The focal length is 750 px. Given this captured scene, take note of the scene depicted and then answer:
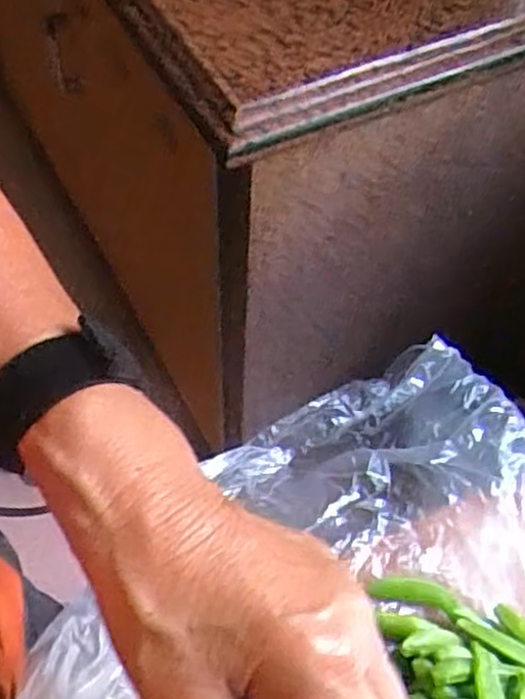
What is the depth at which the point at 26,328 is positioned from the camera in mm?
244

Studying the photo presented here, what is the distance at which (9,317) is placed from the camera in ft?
0.800

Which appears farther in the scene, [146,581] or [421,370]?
[421,370]

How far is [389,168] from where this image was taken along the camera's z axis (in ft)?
2.282

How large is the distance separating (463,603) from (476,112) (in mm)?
473

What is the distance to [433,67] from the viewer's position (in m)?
0.618

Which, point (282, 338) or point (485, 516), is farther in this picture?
point (282, 338)

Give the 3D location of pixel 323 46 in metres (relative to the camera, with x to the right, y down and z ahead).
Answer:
(0.051, -0.252, 0.630)

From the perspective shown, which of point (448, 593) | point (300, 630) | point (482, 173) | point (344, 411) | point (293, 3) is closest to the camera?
point (300, 630)

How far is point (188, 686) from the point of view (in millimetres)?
212

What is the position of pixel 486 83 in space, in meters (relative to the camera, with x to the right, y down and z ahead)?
(0.195, -0.232, 0.661)

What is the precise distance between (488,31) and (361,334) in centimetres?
39.2

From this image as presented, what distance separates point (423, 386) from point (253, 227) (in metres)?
0.258

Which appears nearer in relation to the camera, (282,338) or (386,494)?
(386,494)

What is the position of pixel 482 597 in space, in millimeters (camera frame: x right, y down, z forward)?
(115, 129, 394)

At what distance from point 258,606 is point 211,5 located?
58.1cm

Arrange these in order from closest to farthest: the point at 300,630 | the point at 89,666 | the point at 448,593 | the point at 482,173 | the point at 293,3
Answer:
1. the point at 300,630
2. the point at 89,666
3. the point at 448,593
4. the point at 293,3
5. the point at 482,173

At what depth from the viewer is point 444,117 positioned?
2.202ft

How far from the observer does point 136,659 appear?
0.217 metres

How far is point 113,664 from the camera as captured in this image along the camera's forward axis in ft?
1.042

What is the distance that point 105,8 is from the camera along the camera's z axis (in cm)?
70.8

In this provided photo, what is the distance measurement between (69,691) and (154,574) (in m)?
0.113

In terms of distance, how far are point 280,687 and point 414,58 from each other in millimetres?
538
